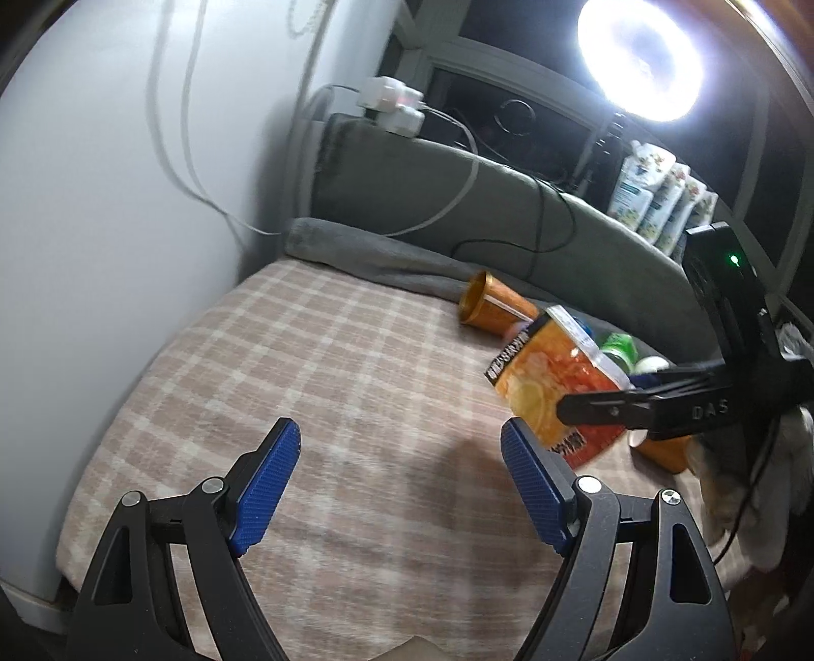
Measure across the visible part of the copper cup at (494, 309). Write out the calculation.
Physical span ~ 5.9 cm
Edge pixels: (482, 328), (510, 288)
Span in the image = sqrt((510 - 482)**2 + (328 - 288)**2) = 49 px
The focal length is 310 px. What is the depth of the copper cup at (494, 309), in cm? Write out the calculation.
Distance from the camera = focal length * physical span / span in the image = 310 * 5.9 / 49 = 37.3 cm
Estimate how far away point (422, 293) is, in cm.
41.5
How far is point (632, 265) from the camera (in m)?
0.377
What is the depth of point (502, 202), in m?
0.375
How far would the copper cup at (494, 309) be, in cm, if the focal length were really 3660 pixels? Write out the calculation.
Distance from the camera = focal length * physical span / span in the image = 3660 * 5.9 / 49 = 440.7 cm
